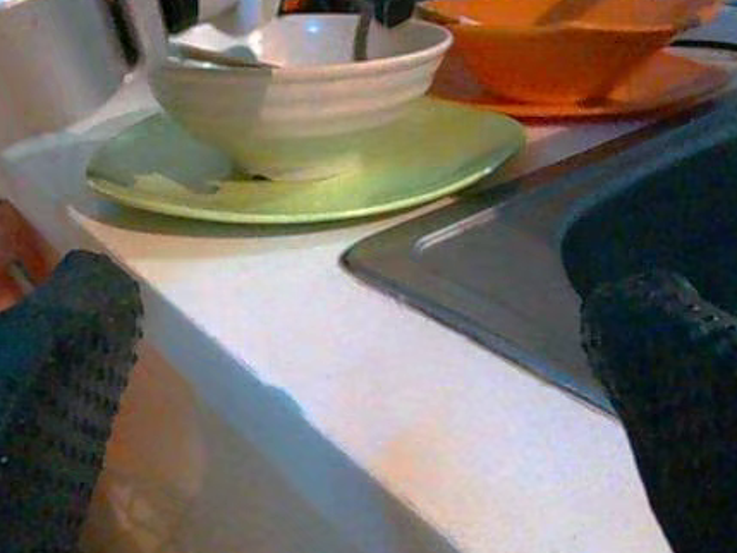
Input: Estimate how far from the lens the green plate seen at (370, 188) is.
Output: ~31.0 cm.
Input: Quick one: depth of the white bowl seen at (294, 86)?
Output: ~27.1 cm.
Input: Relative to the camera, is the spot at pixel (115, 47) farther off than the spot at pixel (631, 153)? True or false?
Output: False.
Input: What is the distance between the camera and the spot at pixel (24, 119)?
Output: ~17.7 cm.
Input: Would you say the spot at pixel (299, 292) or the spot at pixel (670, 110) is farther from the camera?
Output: The spot at pixel (670, 110).
